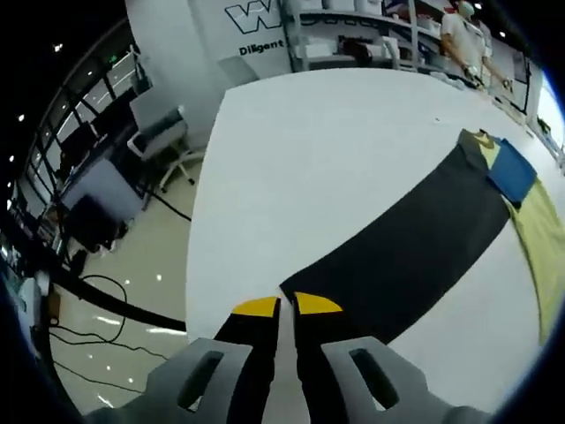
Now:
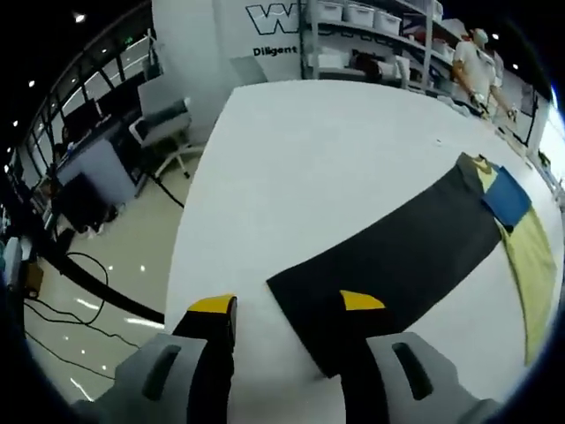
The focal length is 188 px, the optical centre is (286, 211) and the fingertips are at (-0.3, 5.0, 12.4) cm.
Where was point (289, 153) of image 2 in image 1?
[288, 152]
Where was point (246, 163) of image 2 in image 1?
[247, 168]
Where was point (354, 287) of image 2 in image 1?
[366, 282]
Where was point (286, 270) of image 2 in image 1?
[298, 272]
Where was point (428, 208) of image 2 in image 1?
[434, 194]
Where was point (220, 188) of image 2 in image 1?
[224, 197]
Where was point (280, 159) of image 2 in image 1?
[280, 159]
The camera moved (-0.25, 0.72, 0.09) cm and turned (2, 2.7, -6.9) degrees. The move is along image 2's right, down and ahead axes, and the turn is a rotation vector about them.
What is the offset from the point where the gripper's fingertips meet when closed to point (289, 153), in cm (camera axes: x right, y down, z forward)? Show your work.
In image 1: (288, 152)
Lens distortion: small
Without the rotation = (288, 152) rotated by (-2, -2.7, 6.9) degrees = (286, 159)
Parallax in y = 159 - 153 = 6 px, too small to triangulate
Depth ≈ 25.8 cm
Right of the camera ≈ 0.4 cm
Down from the camera ≈ -8.3 cm
From the fingertips = (right, down, depth) - fingertips = (0.4, -8.3, 25.8) - (-0.3, 5.0, 12.4) = (0.7, -13.3, 13.4) cm
Would closing now pinch that exact spot? no
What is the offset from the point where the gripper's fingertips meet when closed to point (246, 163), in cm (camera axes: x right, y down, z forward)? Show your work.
In image 1: (247, 168)
Lens distortion: small
Without the rotation = (247, 168) rotated by (-2, -2.7, 6.9) degrees = (243, 170)
Parallax in y = 170 - 163 = 7 px, too small to triangulate
Depth ≈ 24.7 cm
Right of the camera ≈ -5.4 cm
Down from the camera ≈ -6.5 cm
From the fingertips = (right, down, depth) - fingertips = (-5.4, -6.5, 24.7) - (-0.3, 5.0, 12.4) = (-5.1, -11.5, 12.3) cm
Would closing now pinch that exact spot? no
